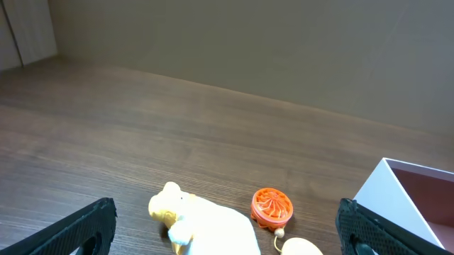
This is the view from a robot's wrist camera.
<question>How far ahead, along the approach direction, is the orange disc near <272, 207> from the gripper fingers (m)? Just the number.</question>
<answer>0.141</answer>
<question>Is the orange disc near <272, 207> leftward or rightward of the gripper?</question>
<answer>right</answer>
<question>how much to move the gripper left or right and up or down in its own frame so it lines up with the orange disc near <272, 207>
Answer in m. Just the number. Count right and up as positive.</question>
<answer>(0.055, -0.142)</answer>
